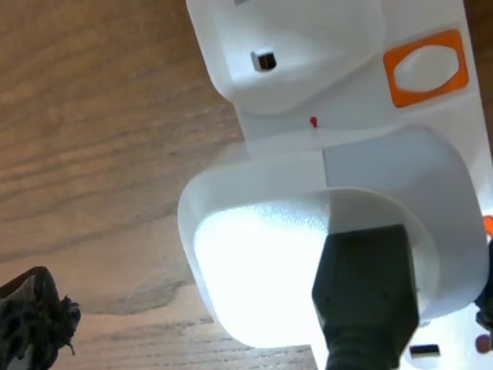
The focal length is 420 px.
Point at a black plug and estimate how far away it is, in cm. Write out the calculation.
Pixel: (362, 290)
Edge pixels: (316, 306), (414, 294)
Size in the image = √((414 - 316)² + (306 - 294)²) = 99 px
True size ≈ 1.5 cm
Distance from the camera = focal length · true size / size in the image = 420 · 1.5 / 99 = 6.4 cm
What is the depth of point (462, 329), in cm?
12.9
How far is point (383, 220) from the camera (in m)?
0.086
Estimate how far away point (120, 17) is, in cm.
14.8
